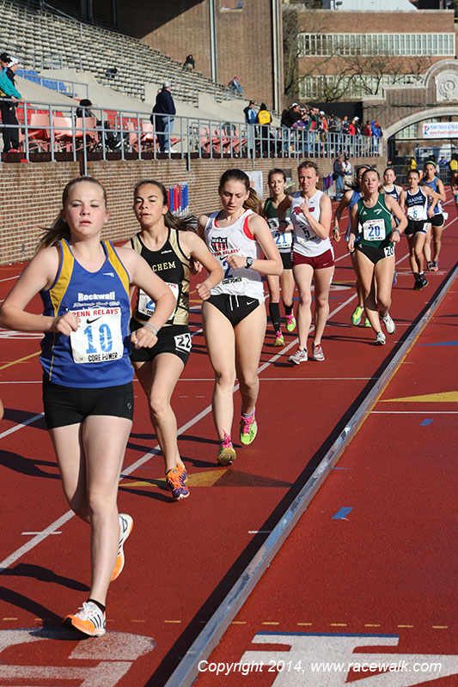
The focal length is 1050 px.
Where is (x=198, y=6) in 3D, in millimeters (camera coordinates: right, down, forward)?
(-1884, -20537, 63656)

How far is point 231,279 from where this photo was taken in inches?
314

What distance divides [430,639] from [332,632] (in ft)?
1.40

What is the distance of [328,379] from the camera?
11.1 meters

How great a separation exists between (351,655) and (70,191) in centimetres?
240

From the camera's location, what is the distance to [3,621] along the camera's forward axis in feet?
16.2

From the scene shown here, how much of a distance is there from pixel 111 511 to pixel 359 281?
922 centimetres

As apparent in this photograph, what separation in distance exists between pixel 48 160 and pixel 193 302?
8.44m

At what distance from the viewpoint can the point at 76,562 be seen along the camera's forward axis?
575cm

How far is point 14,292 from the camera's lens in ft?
15.9

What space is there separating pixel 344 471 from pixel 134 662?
3.34 meters

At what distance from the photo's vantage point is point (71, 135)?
85.0ft

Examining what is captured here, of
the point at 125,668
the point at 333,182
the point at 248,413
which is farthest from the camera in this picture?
the point at 333,182

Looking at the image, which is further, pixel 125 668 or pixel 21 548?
pixel 21 548

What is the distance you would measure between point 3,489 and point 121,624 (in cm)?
272

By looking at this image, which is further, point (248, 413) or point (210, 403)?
point (210, 403)

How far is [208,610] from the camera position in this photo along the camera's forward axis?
16.4ft

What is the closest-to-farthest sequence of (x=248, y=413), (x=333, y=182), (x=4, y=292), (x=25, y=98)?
(x=248, y=413), (x=4, y=292), (x=25, y=98), (x=333, y=182)

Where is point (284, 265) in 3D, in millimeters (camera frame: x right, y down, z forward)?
(734, -1022, 13742)

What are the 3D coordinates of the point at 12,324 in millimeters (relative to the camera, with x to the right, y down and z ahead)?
(-998, -89, 4816)

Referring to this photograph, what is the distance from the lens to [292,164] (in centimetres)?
4597

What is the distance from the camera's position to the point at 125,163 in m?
28.3

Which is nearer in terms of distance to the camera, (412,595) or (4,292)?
(412,595)
